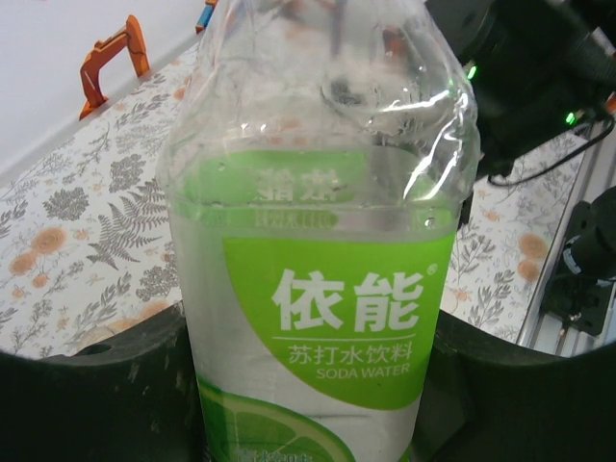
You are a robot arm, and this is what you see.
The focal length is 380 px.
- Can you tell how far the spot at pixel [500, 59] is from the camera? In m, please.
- Its depth is about 0.194 metres.
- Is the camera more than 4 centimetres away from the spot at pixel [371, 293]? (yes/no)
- Yes.
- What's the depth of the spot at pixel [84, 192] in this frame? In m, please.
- Looks like 0.544 metres.
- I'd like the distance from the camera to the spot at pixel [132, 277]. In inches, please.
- 18.9 inches, roughly.
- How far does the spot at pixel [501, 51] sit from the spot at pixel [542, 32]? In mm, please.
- 20 millimetres
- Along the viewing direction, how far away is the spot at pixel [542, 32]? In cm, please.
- 18.7 centimetres or so.
